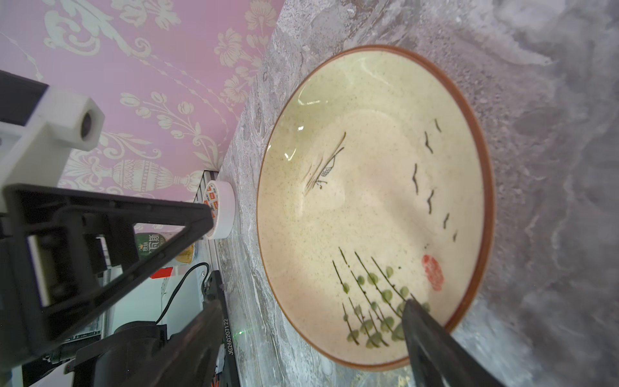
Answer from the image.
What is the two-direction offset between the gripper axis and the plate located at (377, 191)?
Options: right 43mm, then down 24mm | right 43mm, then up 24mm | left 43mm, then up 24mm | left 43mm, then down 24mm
right 43mm, then up 24mm
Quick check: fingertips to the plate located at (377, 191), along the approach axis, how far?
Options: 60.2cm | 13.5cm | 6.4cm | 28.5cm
6.4cm
